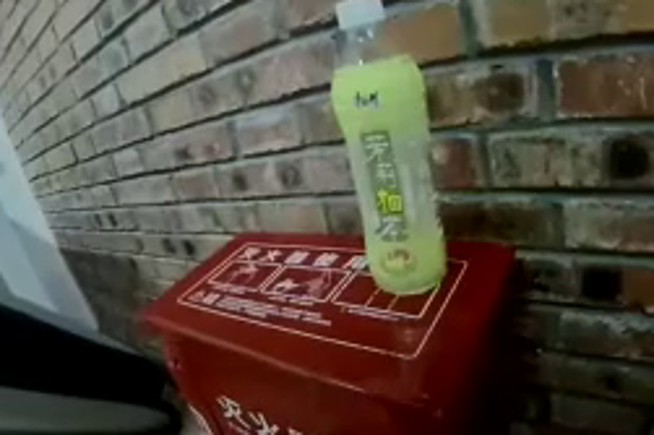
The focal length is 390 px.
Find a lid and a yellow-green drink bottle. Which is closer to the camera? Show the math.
Lid: at (298, 303), depth: about 35.6 cm
Yellow-green drink bottle: at (379, 92), depth: about 23.3 cm
Depths: 23.3 < 35.6
Closer: yellow-green drink bottle
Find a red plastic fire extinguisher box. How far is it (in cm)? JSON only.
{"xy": [303, 363], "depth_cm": 28.8}
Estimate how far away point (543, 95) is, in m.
0.266
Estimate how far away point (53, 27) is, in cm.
65.0
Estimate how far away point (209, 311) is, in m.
0.395
